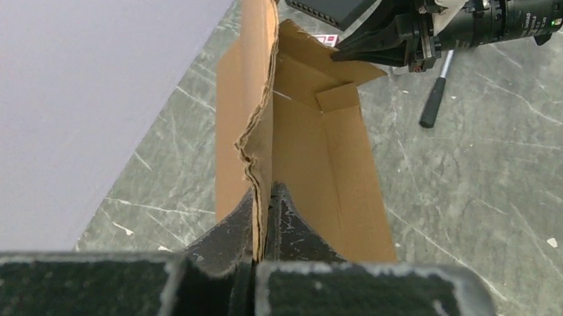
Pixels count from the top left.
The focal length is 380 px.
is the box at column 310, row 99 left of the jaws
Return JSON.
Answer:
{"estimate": false}
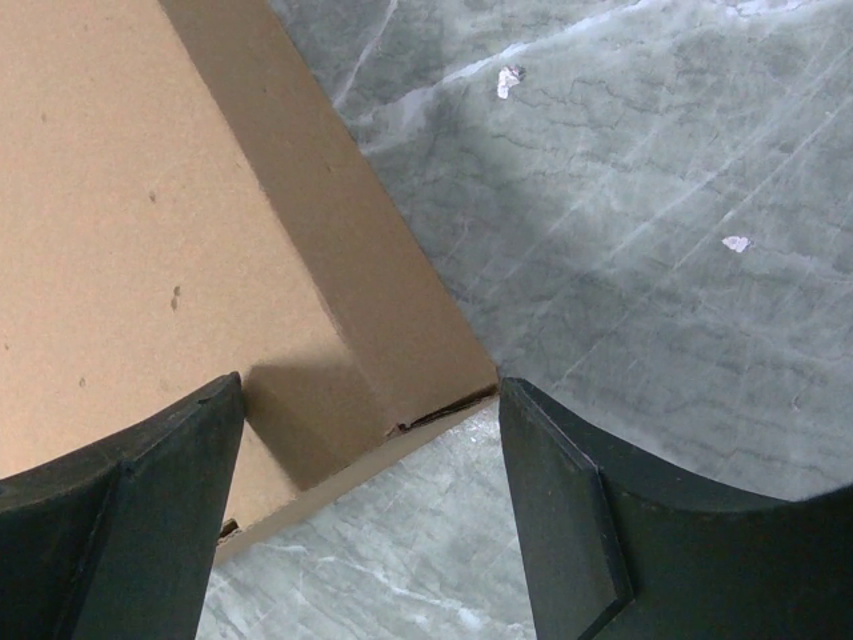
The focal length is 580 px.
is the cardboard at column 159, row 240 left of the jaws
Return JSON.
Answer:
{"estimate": true}
